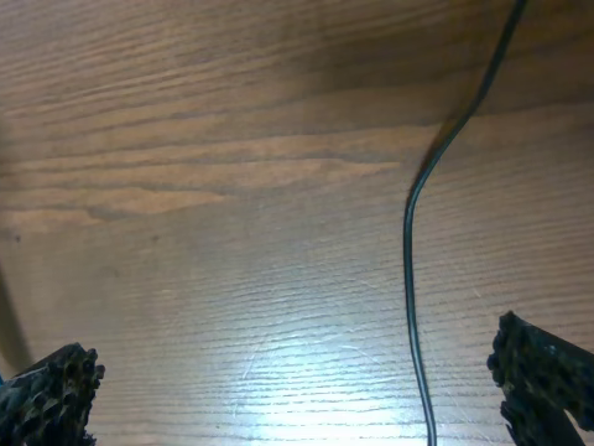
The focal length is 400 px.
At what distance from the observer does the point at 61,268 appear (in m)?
0.28

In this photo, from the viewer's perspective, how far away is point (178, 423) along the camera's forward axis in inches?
10.34

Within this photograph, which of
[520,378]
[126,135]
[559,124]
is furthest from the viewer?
[126,135]

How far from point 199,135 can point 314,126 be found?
0.246 feet

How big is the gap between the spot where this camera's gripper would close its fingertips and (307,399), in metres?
0.17

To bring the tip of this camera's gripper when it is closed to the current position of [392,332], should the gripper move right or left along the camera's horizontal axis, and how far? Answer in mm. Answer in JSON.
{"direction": "right", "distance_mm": 61}

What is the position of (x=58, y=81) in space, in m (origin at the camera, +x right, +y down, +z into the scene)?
(-0.169, -0.100, 0.274)

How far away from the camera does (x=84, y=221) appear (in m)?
0.27

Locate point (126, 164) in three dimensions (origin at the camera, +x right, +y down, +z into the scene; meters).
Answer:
(-0.115, -0.040, 0.266)

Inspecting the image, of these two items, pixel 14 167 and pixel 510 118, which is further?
pixel 14 167

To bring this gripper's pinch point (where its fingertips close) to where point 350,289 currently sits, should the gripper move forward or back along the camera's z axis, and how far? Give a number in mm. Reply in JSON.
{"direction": "forward", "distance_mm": 150}

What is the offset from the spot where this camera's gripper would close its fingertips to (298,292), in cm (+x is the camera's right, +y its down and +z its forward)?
(0.6, 0.9, 15.4)

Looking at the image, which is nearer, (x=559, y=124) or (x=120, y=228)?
(x=559, y=124)

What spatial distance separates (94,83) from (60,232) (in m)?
0.11

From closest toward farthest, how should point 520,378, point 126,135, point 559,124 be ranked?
1. point 520,378
2. point 559,124
3. point 126,135

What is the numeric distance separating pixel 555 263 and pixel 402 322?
89mm

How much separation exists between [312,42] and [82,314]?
0.780 ft

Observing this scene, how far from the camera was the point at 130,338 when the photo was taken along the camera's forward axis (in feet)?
0.88

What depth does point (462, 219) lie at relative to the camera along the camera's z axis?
0.769ft

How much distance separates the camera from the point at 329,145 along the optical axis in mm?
245

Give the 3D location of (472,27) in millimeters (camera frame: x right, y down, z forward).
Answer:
(100, -111, 233)

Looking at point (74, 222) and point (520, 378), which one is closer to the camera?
point (520, 378)

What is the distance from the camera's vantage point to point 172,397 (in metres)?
0.26

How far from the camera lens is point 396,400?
241 millimetres

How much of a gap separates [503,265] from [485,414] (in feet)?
0.28

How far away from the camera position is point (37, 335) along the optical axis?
0.28m

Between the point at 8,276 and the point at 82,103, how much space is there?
0.14m
